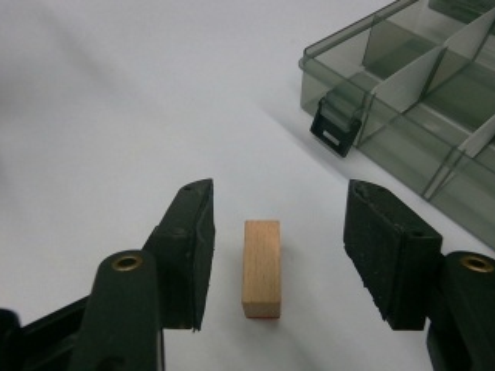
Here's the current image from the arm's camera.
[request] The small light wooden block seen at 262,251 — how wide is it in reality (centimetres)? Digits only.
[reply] 1.4
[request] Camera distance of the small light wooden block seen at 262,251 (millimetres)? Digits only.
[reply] 136
